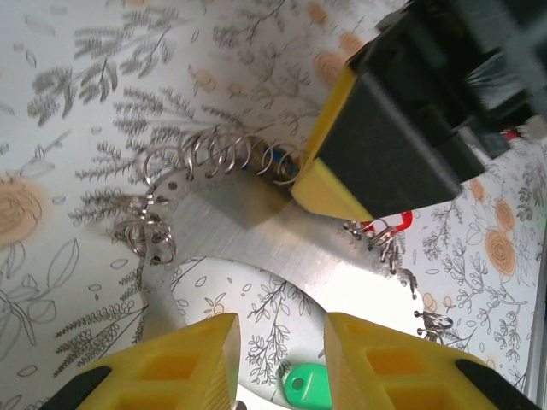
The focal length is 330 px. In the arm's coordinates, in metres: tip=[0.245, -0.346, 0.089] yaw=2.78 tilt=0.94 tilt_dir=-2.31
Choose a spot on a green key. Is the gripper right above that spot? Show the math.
Green key: pixel (307, 385)
Spot straight below the gripper: (211, 335)
Gap right in the picture ≈ 0.048 m
Gap up in the picture ≈ -0.022 m
Picture right, in the arm's axes = (cos(yaw), sin(yaw)) = (cos(2.78), sin(2.78)) = (-0.935, 0.354)
Picture up, in the arm's axes = (-sin(yaw), cos(yaw)) = (-0.354, -0.935)
Move = gap right × picture right + gap up × picture up = 0.048 × (-0.935, 0.354) + (-0.022) × (-0.354, -0.935) = (-0.037, 0.038) m
Target = tip + move = (0.245, -0.346) + (-0.037, 0.038) = (0.208, -0.308) m
Length of the move = √((-0.037)² + 0.038²) = 0.053 m
Lined up (within 0.02 m)? 0.053 ≥ 0.02, so no
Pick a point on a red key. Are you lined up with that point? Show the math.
Red key: pixel (403, 225)
Spot straight below the gripper: (211, 335)
Gap right in the picture ≈ 0.132 m
Gap up in the picture ≈ 0.072 m
Picture right, in the arm's axes = (cos(yaw), sin(yaw)) = (cos(2.78), sin(2.78)) = (-0.935, 0.354)
Picture up, in the arm's axes = (-sin(yaw), cos(yaw)) = (-0.354, -0.935)
Move = gap right × picture right + gap up × picture up = 0.132 × (-0.935, 0.354) + 0.072 × (-0.354, -0.935) = (-0.149, -0.021) m
Target = tip + move = (0.245, -0.346) + (-0.149, -0.021) = (0.096, -0.367) m
Length of the move = √((-0.149)² + (-0.021)²) = 0.150 m
Lined up (within 0.02 m)? 0.150 ≥ 0.02, so no
